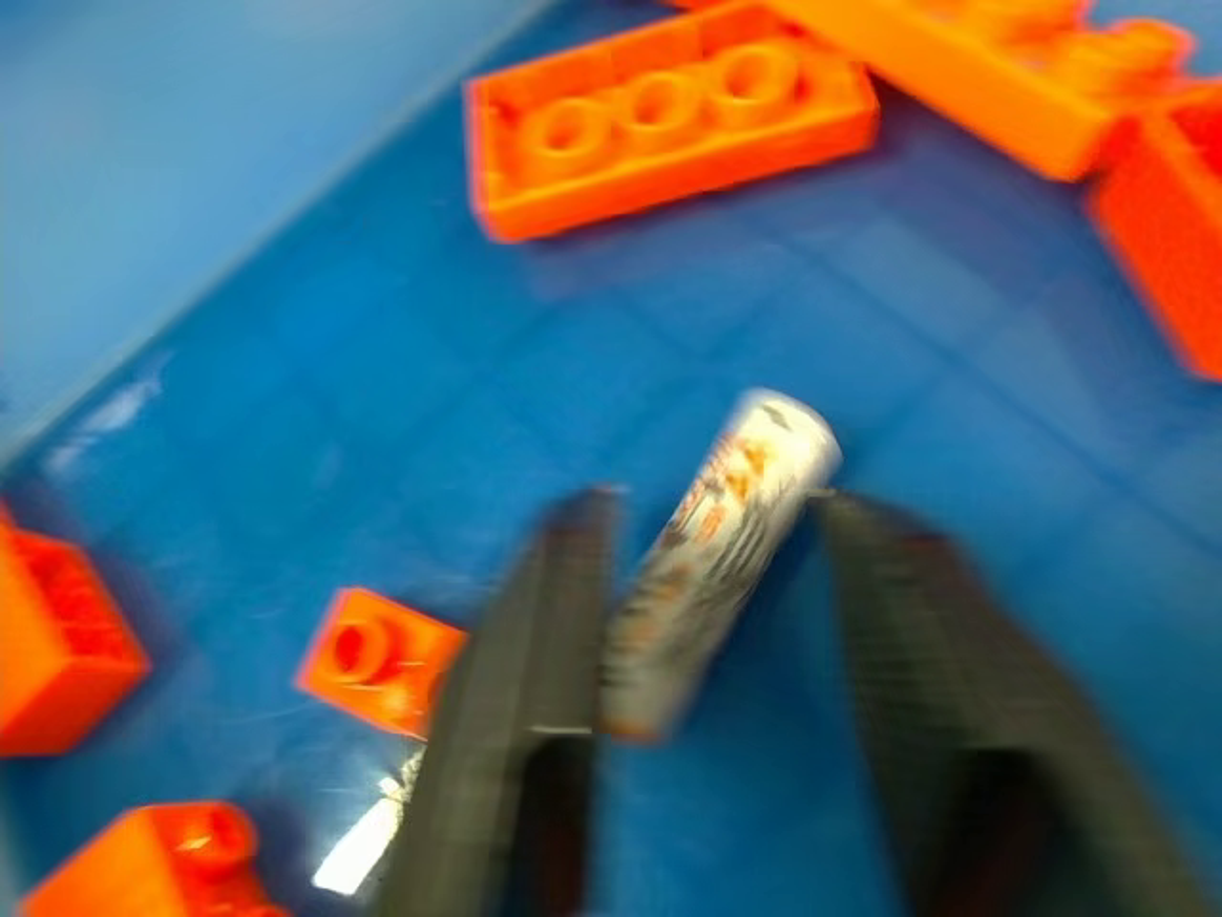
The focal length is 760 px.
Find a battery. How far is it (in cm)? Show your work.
Position in the image: (716, 524)
Opposite edges: (657, 539), (748, 594)
Size in the image = √((748 - 657)² + (594 - 539)²) = 106 px
Real size ≈ 1.5 cm
Distance = focal length × real size / size in the image = 760 × 1.5 / 106 = 10.8 cm
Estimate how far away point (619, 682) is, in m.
0.096
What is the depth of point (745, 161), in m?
0.130
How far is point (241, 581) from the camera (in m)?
0.137
